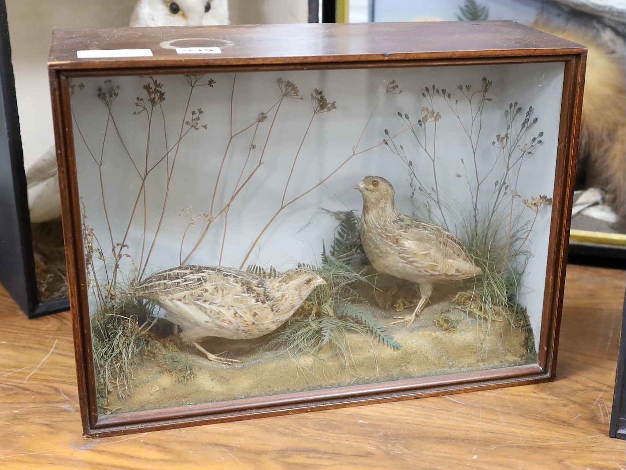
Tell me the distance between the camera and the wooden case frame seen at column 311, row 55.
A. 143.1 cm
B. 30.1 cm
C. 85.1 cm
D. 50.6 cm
C.
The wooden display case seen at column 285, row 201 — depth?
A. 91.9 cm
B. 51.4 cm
A.
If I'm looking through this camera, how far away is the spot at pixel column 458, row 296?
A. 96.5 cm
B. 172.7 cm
A.
